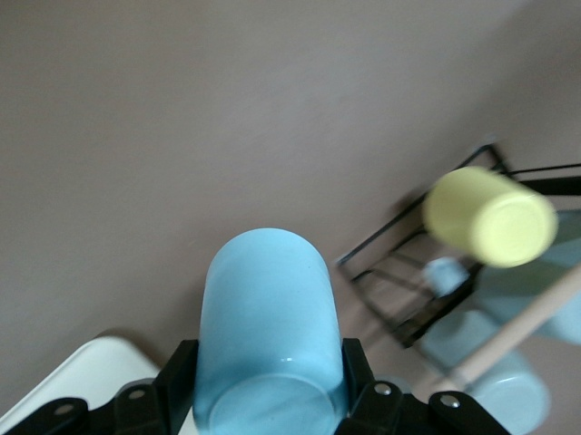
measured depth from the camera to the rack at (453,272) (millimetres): 332
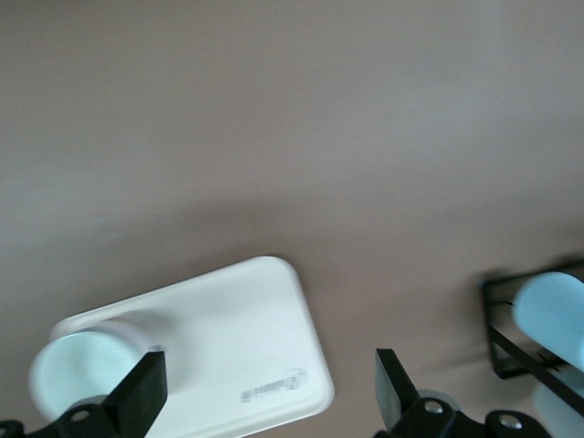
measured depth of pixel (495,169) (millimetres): 420
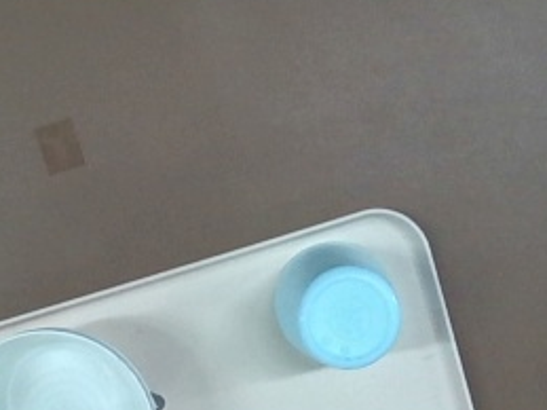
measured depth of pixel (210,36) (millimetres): 520
